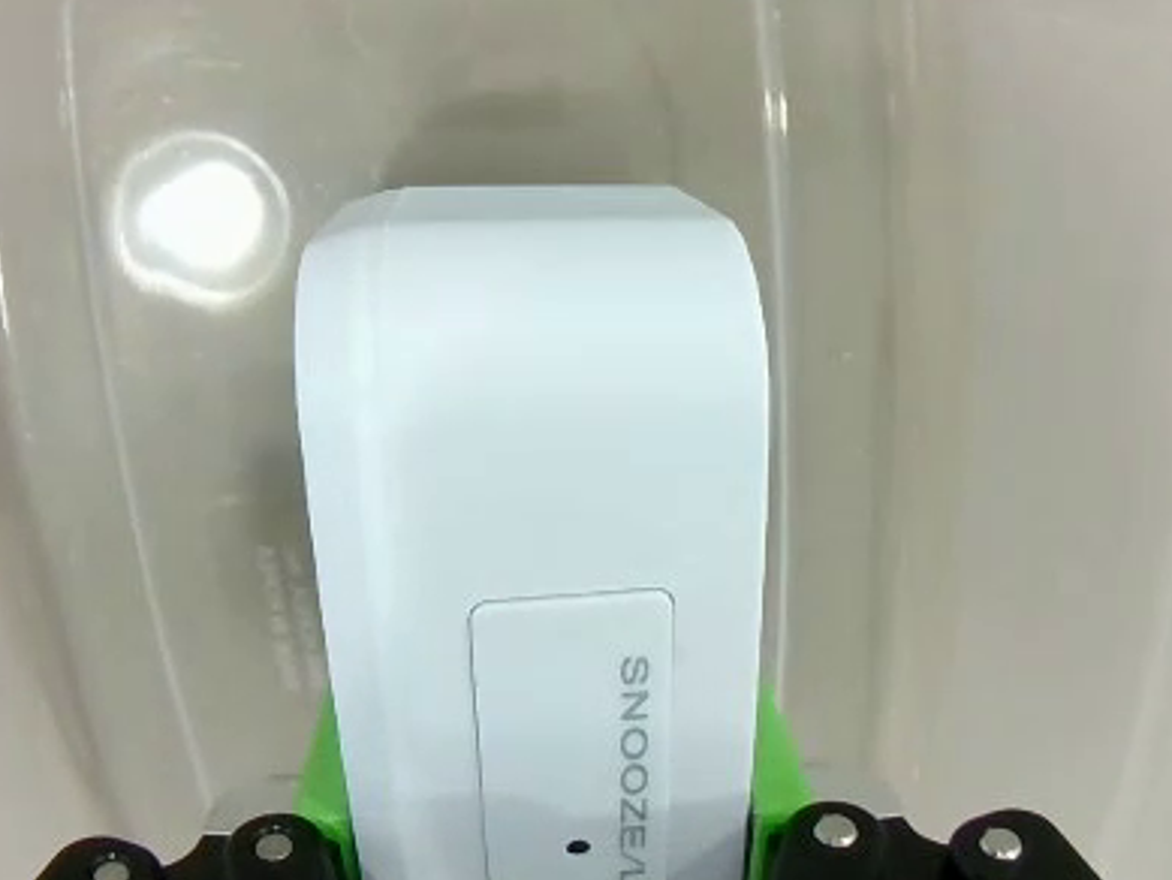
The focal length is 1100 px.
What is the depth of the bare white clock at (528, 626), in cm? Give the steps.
Actual size ≈ 4.6 cm
Opposite edges: (327, 631), (757, 622)
Size in pixels = sqrt((757 - 327)^2 + (631 - 622)^2) = 430 px
Depth = focal length * actual size / size in pixels = 1100 * 4.6 / 430 = 11.8 cm
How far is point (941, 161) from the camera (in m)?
0.178
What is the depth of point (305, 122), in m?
0.170
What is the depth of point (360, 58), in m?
0.167
